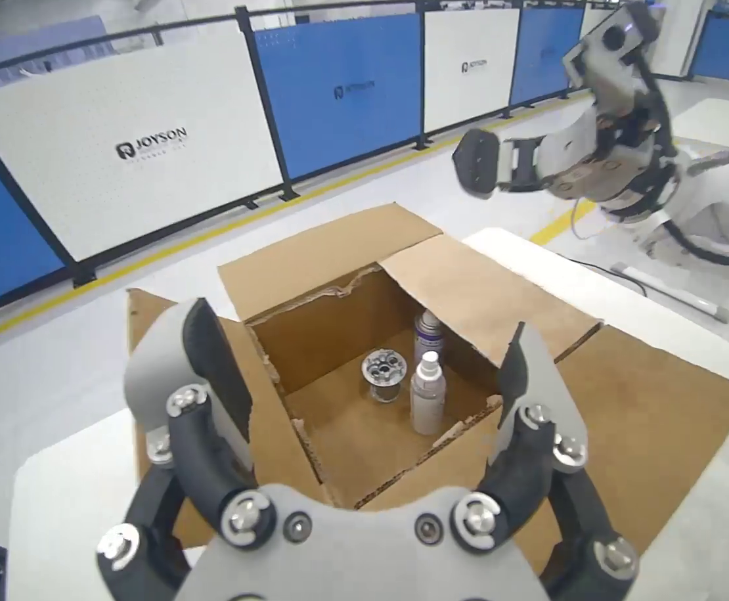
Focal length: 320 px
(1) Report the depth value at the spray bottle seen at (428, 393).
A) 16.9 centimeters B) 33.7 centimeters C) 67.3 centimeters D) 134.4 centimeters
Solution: B)
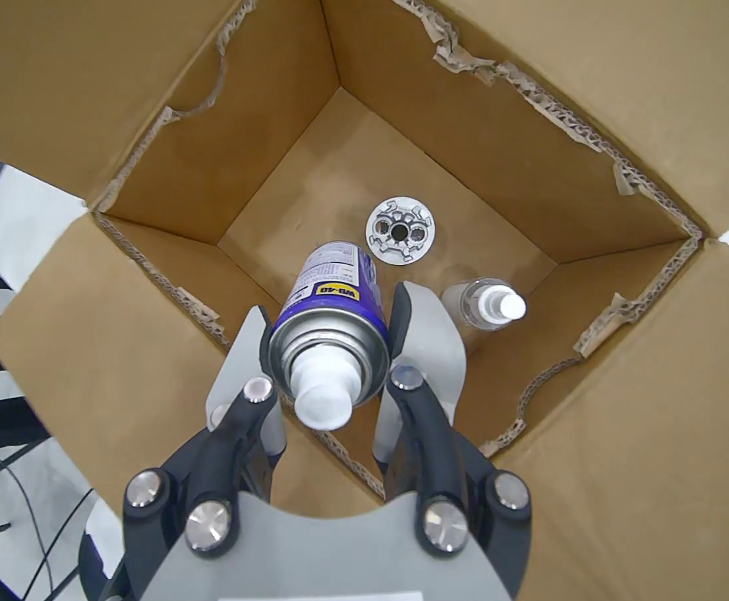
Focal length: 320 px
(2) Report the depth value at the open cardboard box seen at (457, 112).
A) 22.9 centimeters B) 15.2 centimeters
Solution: A)
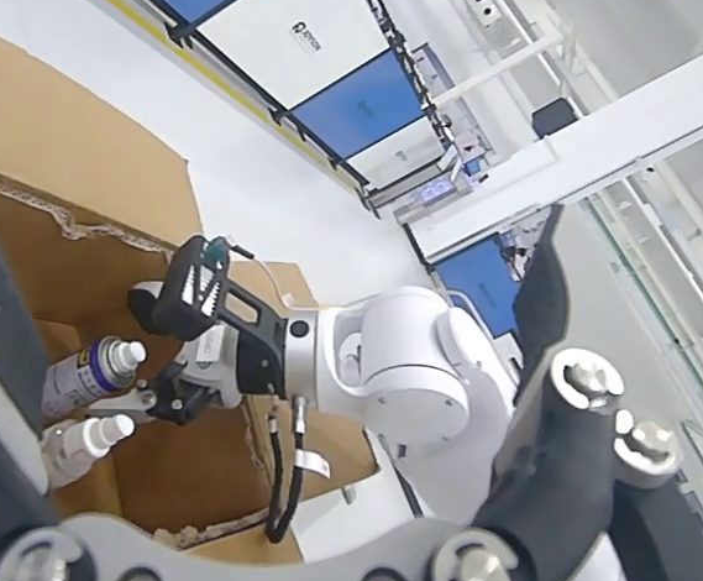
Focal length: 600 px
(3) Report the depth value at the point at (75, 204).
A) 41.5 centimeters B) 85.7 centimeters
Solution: A)
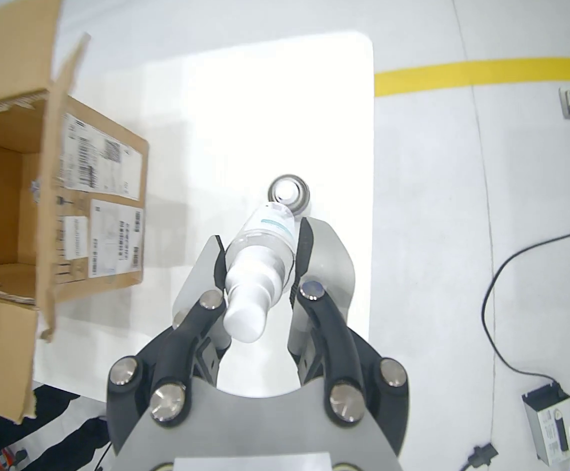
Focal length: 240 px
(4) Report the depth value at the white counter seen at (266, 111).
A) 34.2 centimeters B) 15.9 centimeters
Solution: A)
